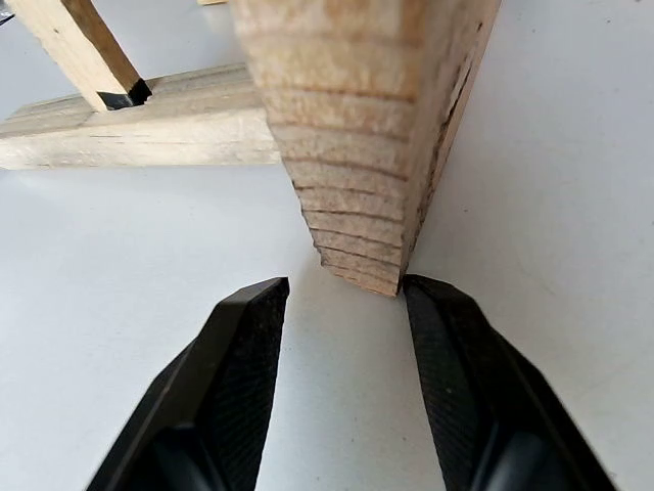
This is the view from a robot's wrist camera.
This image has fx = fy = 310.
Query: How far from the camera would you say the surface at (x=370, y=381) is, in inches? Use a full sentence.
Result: Along the camera's viewing axis, the surface at (x=370, y=381) is 3.5 inches out.
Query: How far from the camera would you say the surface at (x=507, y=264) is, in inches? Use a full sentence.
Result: Along the camera's viewing axis, the surface at (x=507, y=264) is 3.8 inches out.
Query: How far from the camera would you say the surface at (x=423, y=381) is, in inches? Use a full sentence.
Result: Along the camera's viewing axis, the surface at (x=423, y=381) is 2.9 inches out.
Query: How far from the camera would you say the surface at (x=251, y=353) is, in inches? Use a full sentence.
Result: Along the camera's viewing axis, the surface at (x=251, y=353) is 2.7 inches out.
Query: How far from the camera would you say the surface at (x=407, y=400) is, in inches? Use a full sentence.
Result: Along the camera's viewing axis, the surface at (x=407, y=400) is 3.4 inches out.
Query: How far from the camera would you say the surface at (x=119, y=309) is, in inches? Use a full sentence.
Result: Along the camera's viewing axis, the surface at (x=119, y=309) is 4.8 inches out.
